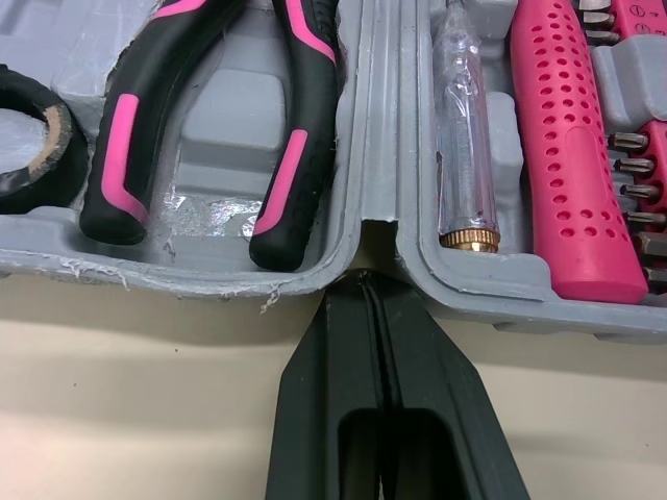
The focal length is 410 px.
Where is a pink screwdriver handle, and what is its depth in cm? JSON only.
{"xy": [568, 157], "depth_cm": 10.0}
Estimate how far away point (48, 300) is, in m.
0.093
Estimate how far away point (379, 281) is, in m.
0.085
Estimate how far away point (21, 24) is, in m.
0.112
